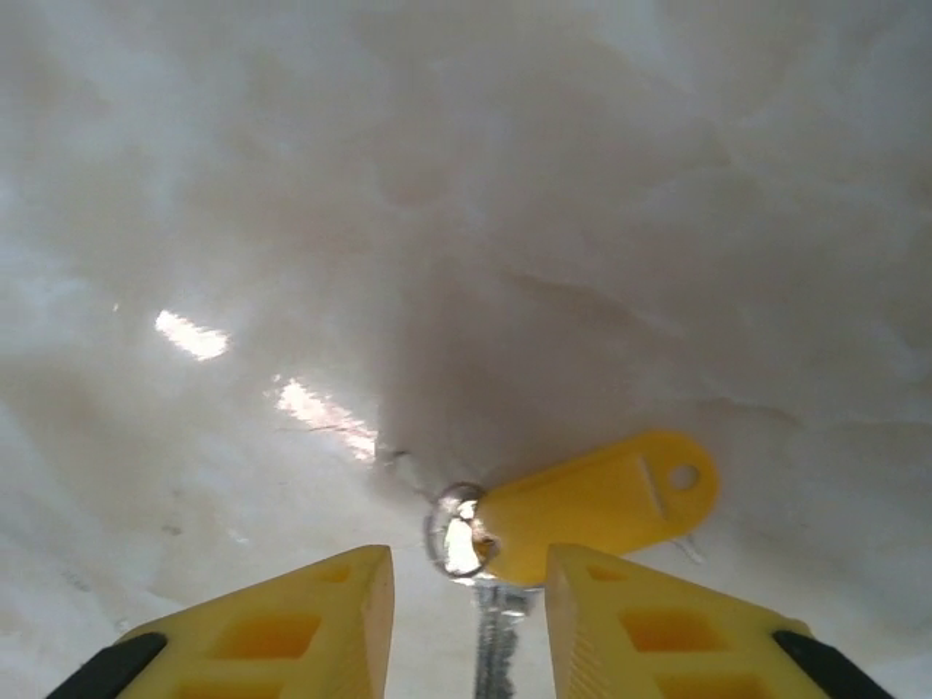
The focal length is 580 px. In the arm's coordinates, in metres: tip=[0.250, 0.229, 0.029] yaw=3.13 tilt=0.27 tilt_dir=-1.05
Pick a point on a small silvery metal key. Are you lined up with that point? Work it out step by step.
Small silvery metal key: pixel (495, 657)
Where the gripper would land: (483, 509)
Error right in the image ≈ 0.002 m
Error up in the image ≈ -0.036 m
Image right, in the arm's axes = (cos(yaw), sin(yaw)) = (cos(3.13), sin(3.13)) = (-1.000, 0.012)
Image up, in the arm's axes = (-sin(yaw), cos(yaw)) = (-0.012, -1.000)
Move = error right · image right + error up · image up = 0.002 · (-1.000, 0.012) + (-0.036) · (-0.012, -1.000) = (-0.002, 0.036) m
Target = tip + move = (0.250, 0.229) + (-0.002, 0.036) = (0.248, 0.265) m
Distance to move = √((-0.002)² + 0.036²) = 0.036 m
Lined up (within 0.02 m)? 0.036 ≥ 0.02, so no
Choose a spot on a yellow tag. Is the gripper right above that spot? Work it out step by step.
Yellow tag: pixel (605, 503)
Where the gripper would land: (483, 509)
Error right in the image ≈ 0.024 m
Error up in the image ≈ 0.003 m
Image right, in the arm's axes = (cos(yaw), sin(yaw)) = (cos(3.13), sin(3.13)) = (-1.000, 0.012)
Image up, in the arm's axes = (-sin(yaw), cos(yaw)) = (-0.012, -1.000)
Move = error right · image right + error up · image up = 0.024 · (-1.000, 0.012) + 0.003 · (-0.012, -1.000) = (-0.024, -0.003) m
Target = tip + move = (0.250, 0.229) + (-0.024, -0.003) = (0.226, 0.226) m
Distance to move = √((-0.024)² + (-0.003)²) = 0.024 m
Lined up (within 0.02 m)? 0.024 ≥ 0.02, so no
